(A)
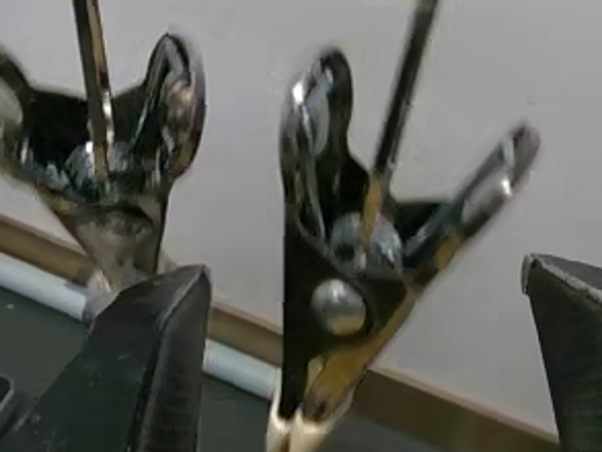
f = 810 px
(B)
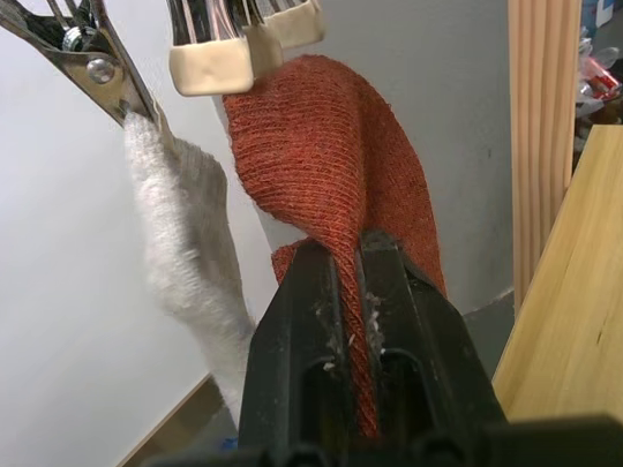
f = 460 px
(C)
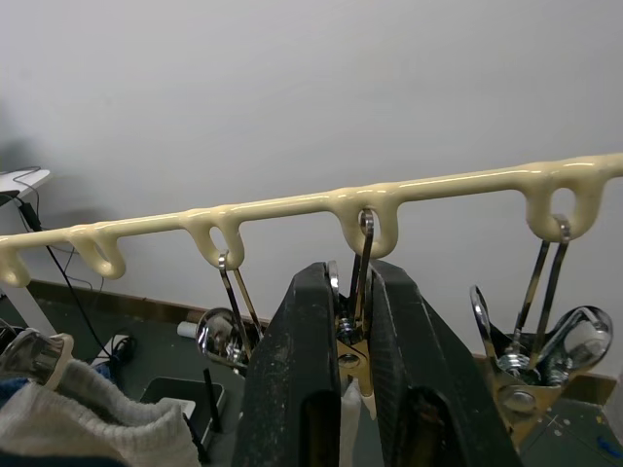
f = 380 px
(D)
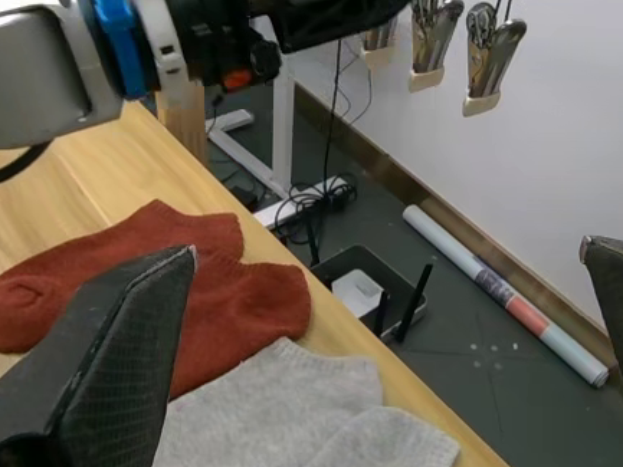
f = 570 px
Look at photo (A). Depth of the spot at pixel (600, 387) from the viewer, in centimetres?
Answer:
8.3cm
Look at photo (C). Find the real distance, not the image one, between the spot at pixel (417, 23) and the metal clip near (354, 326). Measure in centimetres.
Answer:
61.2cm
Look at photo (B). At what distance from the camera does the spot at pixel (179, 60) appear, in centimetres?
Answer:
9.0cm
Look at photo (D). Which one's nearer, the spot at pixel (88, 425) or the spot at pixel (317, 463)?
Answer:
The spot at pixel (88, 425)
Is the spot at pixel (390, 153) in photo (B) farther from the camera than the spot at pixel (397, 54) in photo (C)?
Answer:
No
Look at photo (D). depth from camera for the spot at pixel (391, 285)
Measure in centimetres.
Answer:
120.4cm
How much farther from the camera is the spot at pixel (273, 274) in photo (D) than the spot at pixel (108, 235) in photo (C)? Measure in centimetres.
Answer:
28.7cm
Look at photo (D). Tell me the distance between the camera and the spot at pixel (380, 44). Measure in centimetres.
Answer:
27.0cm
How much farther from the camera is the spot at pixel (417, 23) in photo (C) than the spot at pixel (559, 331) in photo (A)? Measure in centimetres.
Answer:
48.1cm
